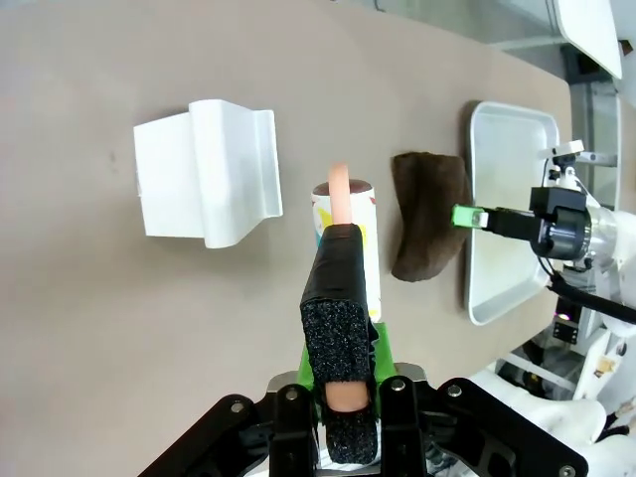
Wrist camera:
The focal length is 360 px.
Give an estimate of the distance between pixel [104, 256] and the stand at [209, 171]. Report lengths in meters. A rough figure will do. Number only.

0.15

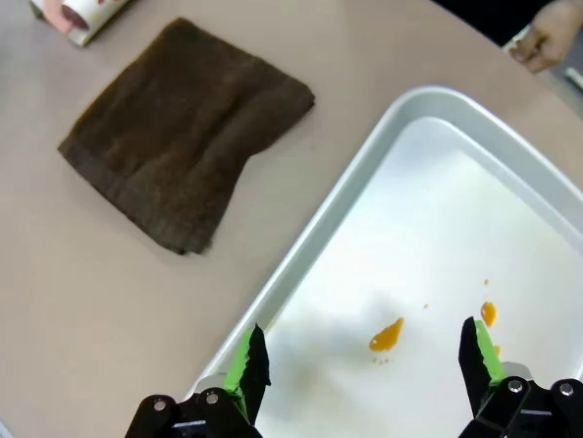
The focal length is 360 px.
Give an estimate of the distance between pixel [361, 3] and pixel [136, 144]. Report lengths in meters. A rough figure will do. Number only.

0.24

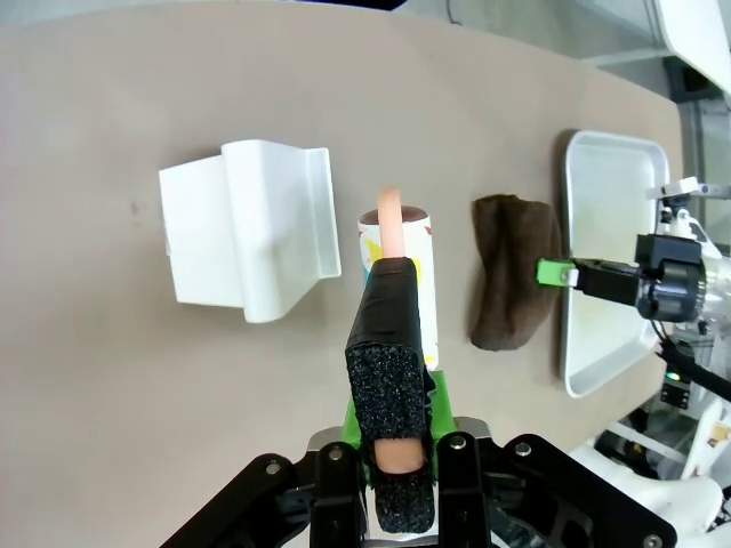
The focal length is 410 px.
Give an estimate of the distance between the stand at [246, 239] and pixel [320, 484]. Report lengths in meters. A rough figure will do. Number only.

0.17

